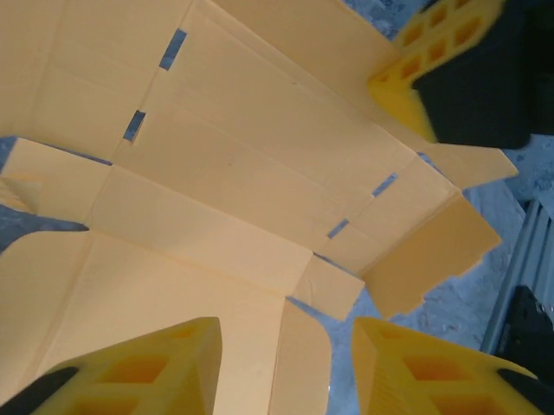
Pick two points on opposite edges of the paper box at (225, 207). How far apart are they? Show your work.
Real size ≈ 26.8 cm
Endpoints: (13, 207), (471, 207)
Apparent size = 471 - 13 = 458 px
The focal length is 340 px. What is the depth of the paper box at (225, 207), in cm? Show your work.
Distance = focal length * real size / apparent size = 340 * 26.8 / 458 = 19.9 cm
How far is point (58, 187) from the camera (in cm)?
18.5
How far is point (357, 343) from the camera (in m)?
0.09
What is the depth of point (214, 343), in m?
0.09
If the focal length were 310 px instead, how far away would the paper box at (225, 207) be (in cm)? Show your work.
Distance = focal length * real size / apparent size = 310 * 26.8 / 458 = 18.1 cm
